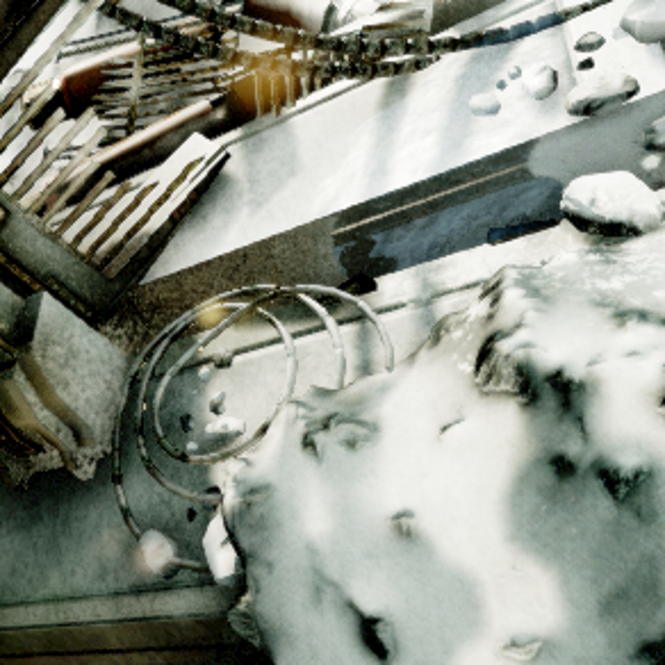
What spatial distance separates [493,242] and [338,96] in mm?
927

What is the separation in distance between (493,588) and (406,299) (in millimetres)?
838

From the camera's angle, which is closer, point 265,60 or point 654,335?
point 654,335

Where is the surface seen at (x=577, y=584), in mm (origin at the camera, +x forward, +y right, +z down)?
(1408, 435, 469)

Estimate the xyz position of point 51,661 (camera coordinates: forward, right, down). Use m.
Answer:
(1.98, -0.84, 0.99)

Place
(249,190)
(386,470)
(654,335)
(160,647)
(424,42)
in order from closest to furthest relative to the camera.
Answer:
1. (654,335)
2. (386,470)
3. (160,647)
4. (424,42)
5. (249,190)

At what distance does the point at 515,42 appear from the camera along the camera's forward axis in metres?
2.40

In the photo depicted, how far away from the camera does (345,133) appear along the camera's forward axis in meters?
2.53

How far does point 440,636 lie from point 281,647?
36cm

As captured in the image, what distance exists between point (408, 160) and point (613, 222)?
2.22ft

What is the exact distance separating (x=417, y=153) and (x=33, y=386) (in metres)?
1.34

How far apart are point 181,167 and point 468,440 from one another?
1619mm

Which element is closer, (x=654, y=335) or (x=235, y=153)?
(x=654, y=335)

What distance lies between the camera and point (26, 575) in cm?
209

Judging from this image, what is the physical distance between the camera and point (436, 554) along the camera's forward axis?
1.54 metres

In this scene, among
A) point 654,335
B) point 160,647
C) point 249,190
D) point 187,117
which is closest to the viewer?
point 654,335

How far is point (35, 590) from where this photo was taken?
2041mm

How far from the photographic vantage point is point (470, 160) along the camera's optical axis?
2.23 m

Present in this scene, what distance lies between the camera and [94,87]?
3543 millimetres

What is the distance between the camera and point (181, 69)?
3.44m

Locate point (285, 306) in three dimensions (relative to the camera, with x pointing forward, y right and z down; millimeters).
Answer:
(2230, -155, -70)

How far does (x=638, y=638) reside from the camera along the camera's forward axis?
1341mm

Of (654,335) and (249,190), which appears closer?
(654,335)
